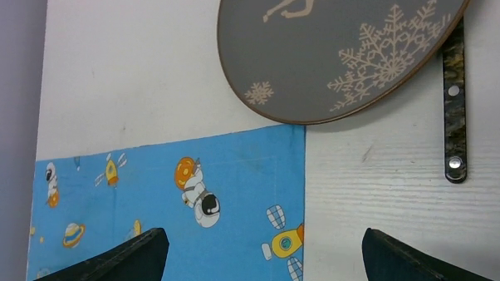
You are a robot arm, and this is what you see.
**Question:** Lateral offset direction of the knife handle at x=454, y=108 relative to the TCP: left or right?
**Answer:** The knife handle at x=454, y=108? right.

**Question:** Say the depth of the knife handle at x=454, y=108.
**Answer:** I'd estimate 0.20 m.

